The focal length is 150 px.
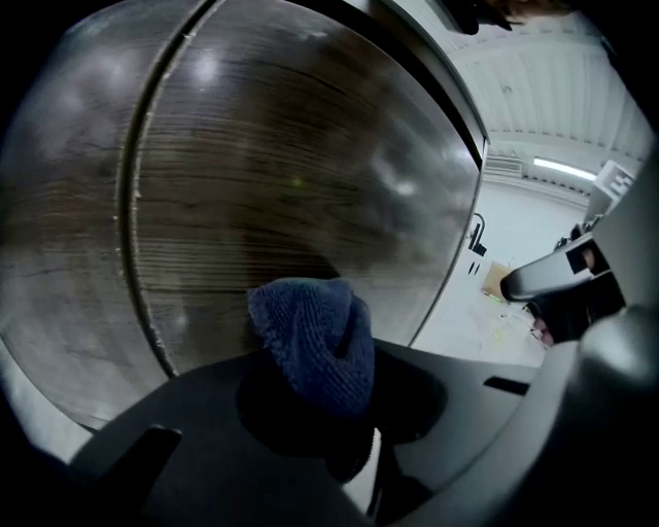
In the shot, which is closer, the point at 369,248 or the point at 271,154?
the point at 271,154

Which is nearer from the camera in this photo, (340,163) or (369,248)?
(340,163)

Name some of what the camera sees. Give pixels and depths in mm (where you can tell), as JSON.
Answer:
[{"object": "brown wood-grain cabinet door", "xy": [300, 174], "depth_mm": 85}, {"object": "bunched blue cloth", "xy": [308, 339]}]

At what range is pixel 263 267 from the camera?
0.098 metres

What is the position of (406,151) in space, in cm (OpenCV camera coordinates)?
(6.1, -9.3, 10.6)

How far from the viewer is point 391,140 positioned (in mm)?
97

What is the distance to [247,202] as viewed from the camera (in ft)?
0.259

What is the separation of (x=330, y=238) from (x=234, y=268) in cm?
6.8

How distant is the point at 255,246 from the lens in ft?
0.298

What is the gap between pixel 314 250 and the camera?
0.110m

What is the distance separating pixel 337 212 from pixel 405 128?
9.4 centimetres

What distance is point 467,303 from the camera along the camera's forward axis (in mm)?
1127

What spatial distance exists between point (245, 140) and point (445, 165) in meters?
0.189

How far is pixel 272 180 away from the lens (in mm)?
80

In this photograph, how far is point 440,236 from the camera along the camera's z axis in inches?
6.91

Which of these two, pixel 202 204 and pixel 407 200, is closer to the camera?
pixel 202 204

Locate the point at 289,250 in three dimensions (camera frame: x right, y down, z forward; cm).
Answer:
(-2.9, -0.8, 10.2)
